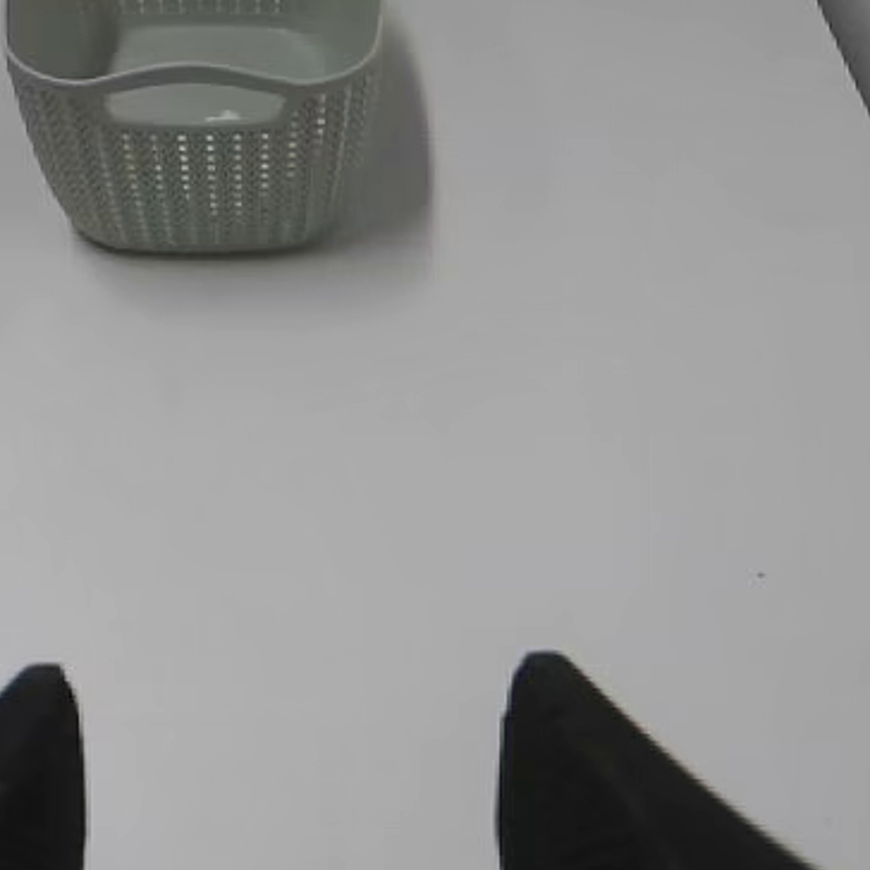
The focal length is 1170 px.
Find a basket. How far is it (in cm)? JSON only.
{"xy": [132, 120], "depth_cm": 42.9}
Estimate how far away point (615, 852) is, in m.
0.09
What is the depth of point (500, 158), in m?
0.53
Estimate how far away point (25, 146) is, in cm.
53.3
